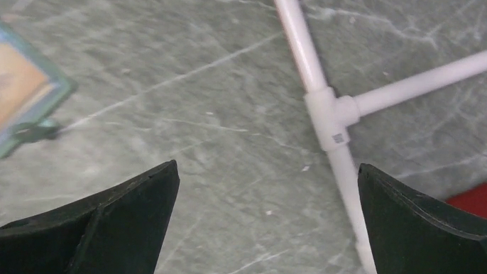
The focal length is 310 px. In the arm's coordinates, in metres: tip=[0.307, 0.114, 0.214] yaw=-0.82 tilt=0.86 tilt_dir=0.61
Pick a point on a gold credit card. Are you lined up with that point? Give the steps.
Gold credit card: at (10, 81)
Where the gripper would land if lowered straight down: (244, 141)
Gap right in the image ≈ -0.232 m
Gap up in the image ≈ 0.063 m
Image right, in the arm's axes = (cos(yaw), sin(yaw)) = (cos(-0.82), sin(-0.82)) = (0.682, -0.731)
Image up, in the arm's axes = (-sin(yaw), cos(yaw)) = (0.731, 0.682)
Move = gap right × image right + gap up × image up = -0.232 × (0.682, -0.731) + 0.063 × (0.731, 0.682) = (-0.112, 0.213) m
New position = tip + move = (0.307, 0.114) + (-0.112, 0.213) = (0.195, 0.327) m
Distance to move = √((-0.112)² + 0.213²) = 0.241 m
Lined up (within 0.02 m)? 0.241 ≥ 0.02, so no
